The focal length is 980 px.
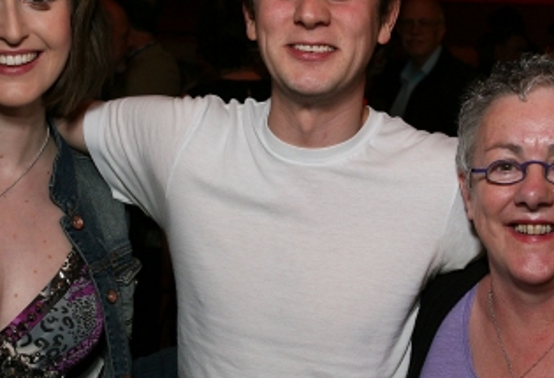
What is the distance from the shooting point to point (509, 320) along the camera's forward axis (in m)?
1.95

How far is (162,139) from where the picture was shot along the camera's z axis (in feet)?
6.80

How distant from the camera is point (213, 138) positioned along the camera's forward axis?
2.06 meters

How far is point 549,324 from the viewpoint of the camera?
1907mm

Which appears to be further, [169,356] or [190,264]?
[169,356]

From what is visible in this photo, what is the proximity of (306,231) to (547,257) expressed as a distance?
0.45 meters

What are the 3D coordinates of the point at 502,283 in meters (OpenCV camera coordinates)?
(0.44, 0.19, 1.93)

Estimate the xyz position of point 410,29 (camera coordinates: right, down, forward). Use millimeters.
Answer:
(770, -922, 5628)

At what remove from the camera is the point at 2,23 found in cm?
189

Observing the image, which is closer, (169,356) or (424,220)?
(424,220)

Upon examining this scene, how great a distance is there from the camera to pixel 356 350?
1.90 m

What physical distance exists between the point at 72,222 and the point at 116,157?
0.18m

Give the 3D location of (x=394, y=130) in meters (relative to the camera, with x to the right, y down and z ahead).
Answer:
(0.25, -0.12, 2.05)

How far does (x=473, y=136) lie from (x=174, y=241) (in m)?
0.65

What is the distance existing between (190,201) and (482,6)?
10.3 meters

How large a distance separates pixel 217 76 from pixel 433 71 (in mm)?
1757

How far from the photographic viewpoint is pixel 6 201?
6.75ft

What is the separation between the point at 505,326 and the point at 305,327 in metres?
0.40

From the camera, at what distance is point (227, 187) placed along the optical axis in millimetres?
1986

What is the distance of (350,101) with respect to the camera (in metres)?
2.00

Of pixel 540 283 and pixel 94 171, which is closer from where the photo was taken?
pixel 540 283
